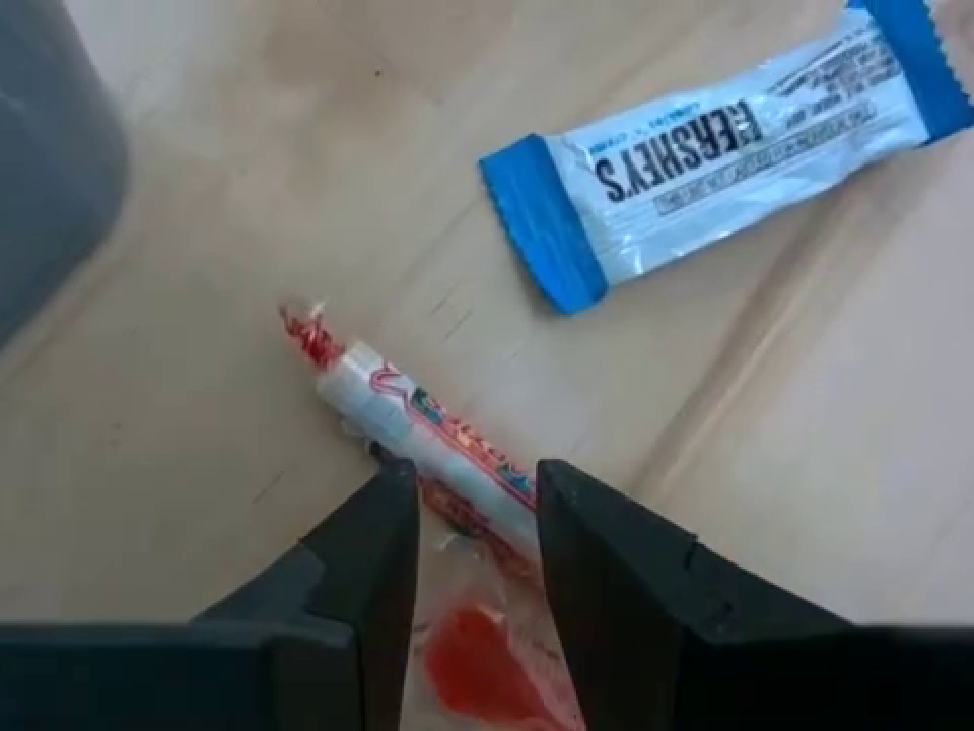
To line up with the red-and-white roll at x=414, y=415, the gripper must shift left.
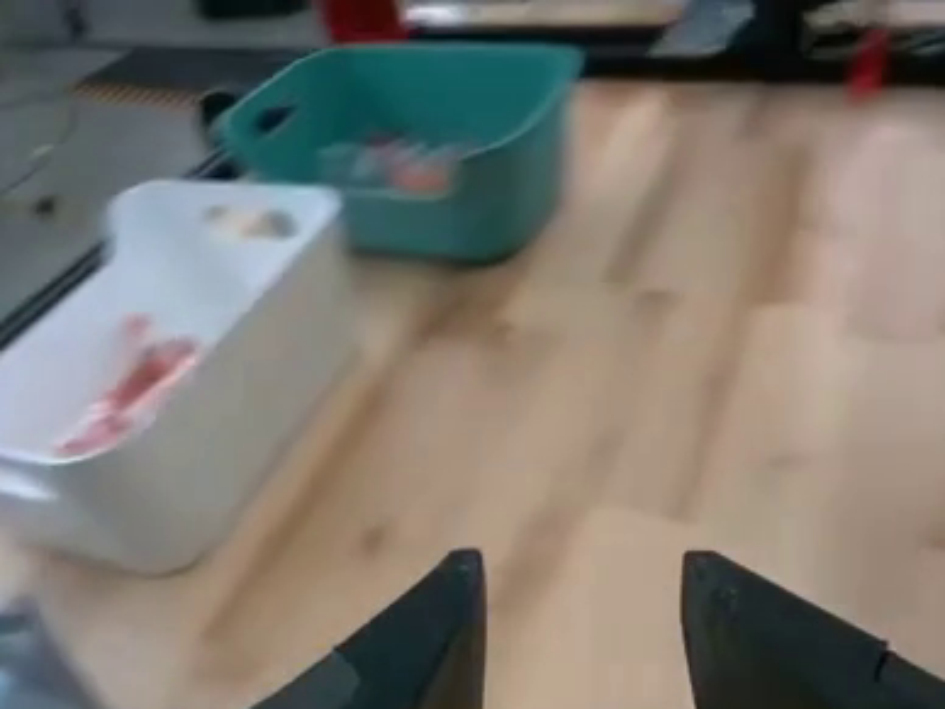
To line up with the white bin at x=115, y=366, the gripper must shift left.
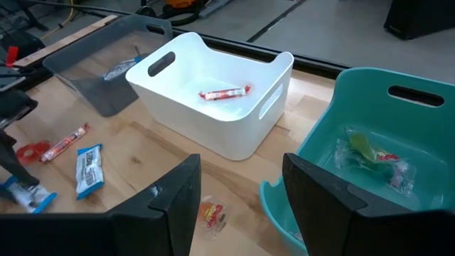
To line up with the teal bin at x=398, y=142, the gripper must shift right.
